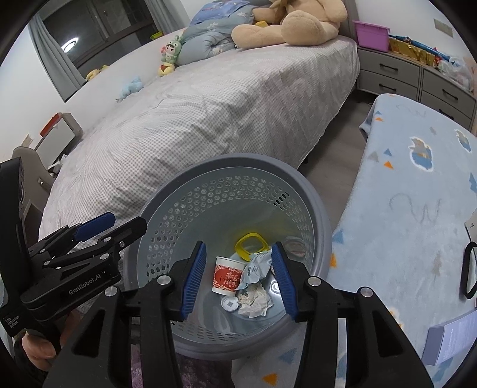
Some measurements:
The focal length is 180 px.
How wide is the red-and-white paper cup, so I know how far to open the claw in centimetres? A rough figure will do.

6 centimetres

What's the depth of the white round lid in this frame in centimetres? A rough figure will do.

36 centimetres

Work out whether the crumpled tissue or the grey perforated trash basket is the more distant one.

the crumpled tissue

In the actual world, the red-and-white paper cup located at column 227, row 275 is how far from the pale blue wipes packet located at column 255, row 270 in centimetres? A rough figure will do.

6 centimetres

